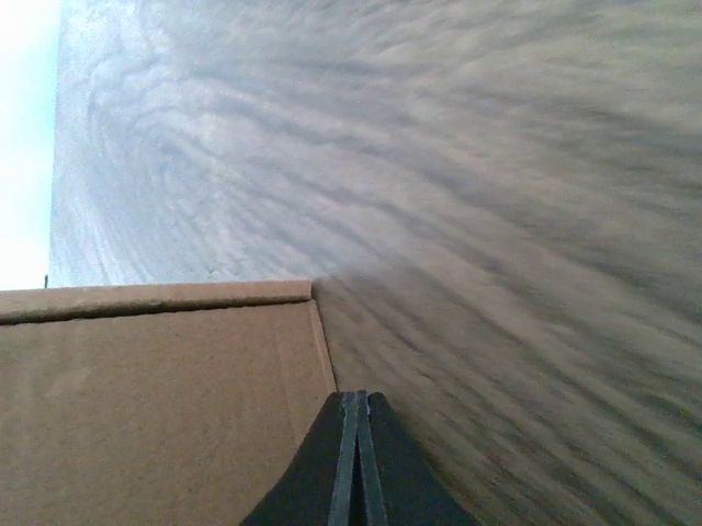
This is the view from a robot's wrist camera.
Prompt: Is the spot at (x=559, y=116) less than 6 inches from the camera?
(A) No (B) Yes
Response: (B) Yes

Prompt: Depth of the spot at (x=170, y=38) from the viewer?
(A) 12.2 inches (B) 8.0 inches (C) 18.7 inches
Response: (B) 8.0 inches

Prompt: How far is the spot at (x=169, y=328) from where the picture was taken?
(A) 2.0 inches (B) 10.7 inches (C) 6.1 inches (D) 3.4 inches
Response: (D) 3.4 inches

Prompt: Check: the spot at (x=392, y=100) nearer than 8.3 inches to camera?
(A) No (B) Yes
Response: (B) Yes

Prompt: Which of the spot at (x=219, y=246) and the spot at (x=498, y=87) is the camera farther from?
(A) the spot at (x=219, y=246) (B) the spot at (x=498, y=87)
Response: (A) the spot at (x=219, y=246)

